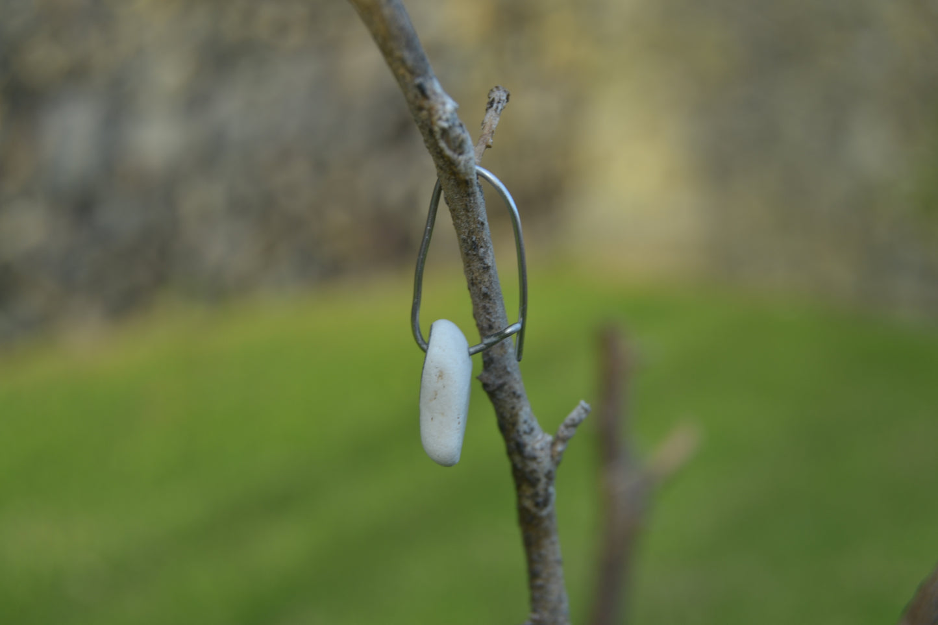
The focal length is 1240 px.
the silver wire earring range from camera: 19.2 centimeters.
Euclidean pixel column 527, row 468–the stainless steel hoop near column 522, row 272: 3.1 centimeters.
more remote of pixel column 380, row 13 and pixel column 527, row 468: Pixel column 527, row 468.
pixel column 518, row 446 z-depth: 19.2 centimeters.
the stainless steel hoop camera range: 19.7 centimeters.
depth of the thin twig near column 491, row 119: 18.2 centimeters.
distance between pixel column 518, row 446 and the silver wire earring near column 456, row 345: 1.8 centimeters.
